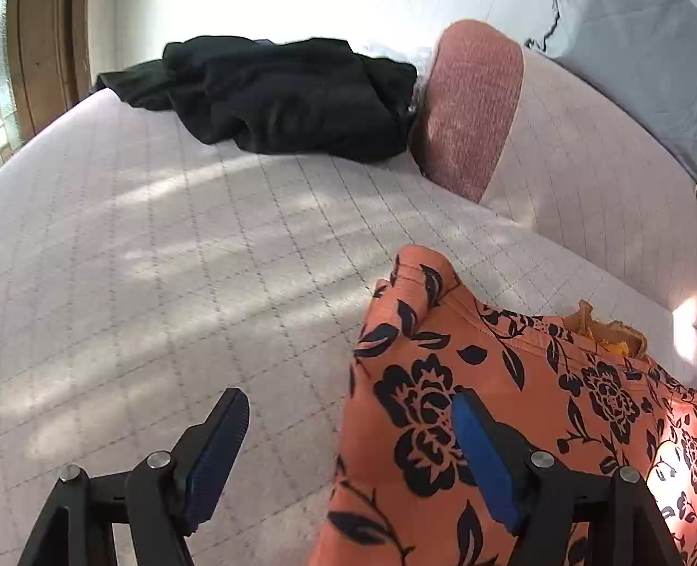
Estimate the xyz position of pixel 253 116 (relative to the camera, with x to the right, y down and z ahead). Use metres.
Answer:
(-0.085, -0.152, 0.265)

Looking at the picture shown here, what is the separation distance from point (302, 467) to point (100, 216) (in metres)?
0.249

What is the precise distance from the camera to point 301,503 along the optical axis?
5.32 inches

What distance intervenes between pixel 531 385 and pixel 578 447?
0.058 m

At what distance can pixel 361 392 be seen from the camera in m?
0.164

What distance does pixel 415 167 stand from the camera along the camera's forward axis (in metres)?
0.379

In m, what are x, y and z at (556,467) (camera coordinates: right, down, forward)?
(0.054, 0.047, 0.064)

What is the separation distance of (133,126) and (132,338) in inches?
10.90

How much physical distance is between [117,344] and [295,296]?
11.9cm

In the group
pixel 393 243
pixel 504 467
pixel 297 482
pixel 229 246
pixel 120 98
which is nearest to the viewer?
pixel 504 467

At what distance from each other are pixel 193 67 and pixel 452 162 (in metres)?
0.339

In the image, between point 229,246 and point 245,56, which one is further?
point 245,56

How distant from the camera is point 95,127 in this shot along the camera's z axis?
28.4 centimetres

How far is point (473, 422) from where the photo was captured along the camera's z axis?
9.2 cm

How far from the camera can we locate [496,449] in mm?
75

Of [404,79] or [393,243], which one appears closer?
[393,243]

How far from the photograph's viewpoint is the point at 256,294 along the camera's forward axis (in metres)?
0.208

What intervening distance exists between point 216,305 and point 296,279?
2.25 inches

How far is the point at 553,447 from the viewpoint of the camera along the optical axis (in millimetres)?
160

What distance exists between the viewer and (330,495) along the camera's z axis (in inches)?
5.53

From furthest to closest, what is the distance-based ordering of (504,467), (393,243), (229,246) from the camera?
(393,243), (229,246), (504,467)

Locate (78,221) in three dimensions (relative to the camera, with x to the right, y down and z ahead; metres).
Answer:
(-0.228, -0.057, 0.210)

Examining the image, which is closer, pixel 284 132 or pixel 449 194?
pixel 284 132
